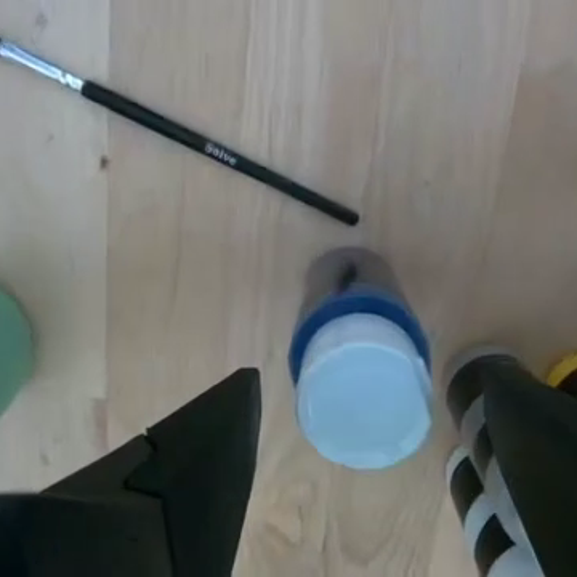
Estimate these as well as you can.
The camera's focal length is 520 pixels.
- fingertips short of the thin dark paintbrush after moving the gripper 5 centimetres forward?
- yep
- which way from the gripper is the thin dark paintbrush in the image, left or right?
- left
- which vertical way in the frame should the gripper move to stay clear of the thin dark paintbrush?
- down
